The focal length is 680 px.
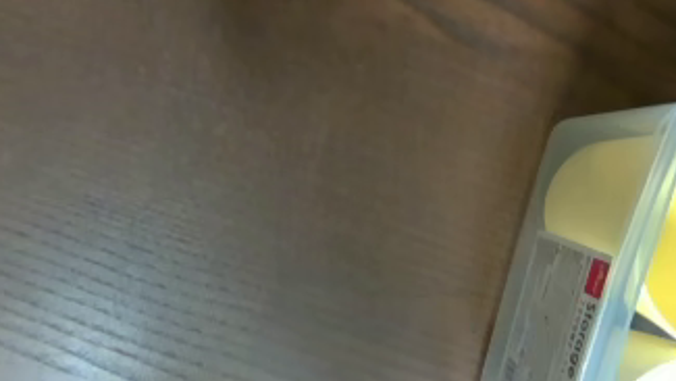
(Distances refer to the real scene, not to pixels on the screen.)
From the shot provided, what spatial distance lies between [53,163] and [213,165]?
0.209ft

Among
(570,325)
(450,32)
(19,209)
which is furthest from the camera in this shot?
(450,32)

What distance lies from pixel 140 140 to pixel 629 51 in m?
0.208

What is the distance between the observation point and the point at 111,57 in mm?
261

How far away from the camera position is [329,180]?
28.4 cm

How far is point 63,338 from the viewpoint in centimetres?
26.9

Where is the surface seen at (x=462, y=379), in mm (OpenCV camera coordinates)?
(56, 86, 305)

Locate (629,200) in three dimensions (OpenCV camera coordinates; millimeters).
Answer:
(87, 4, 213)

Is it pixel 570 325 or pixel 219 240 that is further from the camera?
pixel 219 240

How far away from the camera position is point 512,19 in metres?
0.291

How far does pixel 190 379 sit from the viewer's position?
0.281 metres

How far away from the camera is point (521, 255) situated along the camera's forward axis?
297 mm

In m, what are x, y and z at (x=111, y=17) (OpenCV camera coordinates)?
(-0.088, -0.067, 0.260)

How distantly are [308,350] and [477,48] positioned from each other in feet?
0.476

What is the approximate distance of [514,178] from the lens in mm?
299

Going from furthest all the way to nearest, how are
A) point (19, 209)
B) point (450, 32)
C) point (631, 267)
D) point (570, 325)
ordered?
point (450, 32)
point (19, 209)
point (570, 325)
point (631, 267)

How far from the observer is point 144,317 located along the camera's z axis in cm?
27.5

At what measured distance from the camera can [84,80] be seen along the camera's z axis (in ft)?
0.854

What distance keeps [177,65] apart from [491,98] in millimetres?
130

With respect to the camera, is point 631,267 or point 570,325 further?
point 570,325

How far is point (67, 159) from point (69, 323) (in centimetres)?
6.8

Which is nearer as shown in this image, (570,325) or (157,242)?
(570,325)

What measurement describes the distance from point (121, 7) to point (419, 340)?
0.186m
